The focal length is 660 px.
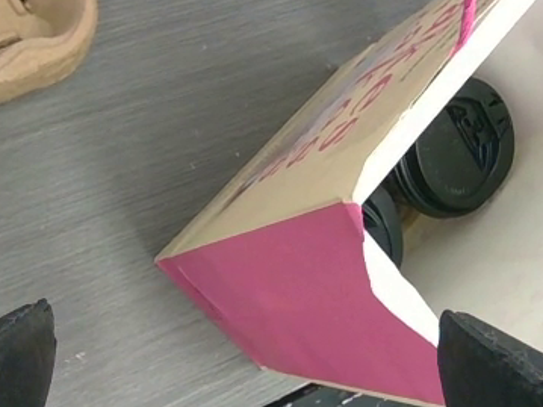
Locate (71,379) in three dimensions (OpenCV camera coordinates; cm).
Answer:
(-12.6, 11.1, 40.4)

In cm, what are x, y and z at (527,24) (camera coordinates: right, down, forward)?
(13.9, -9.7, 36.5)

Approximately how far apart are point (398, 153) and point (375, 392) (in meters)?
0.15

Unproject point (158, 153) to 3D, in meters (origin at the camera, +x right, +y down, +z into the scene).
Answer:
(-0.077, -0.033, 0.445)

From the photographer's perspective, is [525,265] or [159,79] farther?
[159,79]

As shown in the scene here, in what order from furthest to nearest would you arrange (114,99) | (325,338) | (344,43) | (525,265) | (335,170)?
(344,43) > (114,99) > (525,265) > (325,338) > (335,170)

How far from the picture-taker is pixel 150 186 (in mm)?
439

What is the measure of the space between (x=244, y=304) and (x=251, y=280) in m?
0.05

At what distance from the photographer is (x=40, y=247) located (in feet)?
1.33

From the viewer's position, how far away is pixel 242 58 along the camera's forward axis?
47.8cm

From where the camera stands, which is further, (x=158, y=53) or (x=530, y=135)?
(x=158, y=53)

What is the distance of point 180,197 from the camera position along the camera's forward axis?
1.465 ft

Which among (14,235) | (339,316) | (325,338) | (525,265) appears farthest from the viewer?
(14,235)

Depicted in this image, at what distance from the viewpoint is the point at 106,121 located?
0.43 m

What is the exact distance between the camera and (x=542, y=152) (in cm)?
39.4

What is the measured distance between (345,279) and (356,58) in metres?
0.28

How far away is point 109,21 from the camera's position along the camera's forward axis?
44.2 centimetres

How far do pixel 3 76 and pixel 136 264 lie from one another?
14.9cm

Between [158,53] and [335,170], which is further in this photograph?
[158,53]

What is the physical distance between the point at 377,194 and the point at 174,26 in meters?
0.19

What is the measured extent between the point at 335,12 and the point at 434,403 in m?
0.34

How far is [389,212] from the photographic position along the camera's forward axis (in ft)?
1.23

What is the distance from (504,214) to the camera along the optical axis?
37.7 centimetres
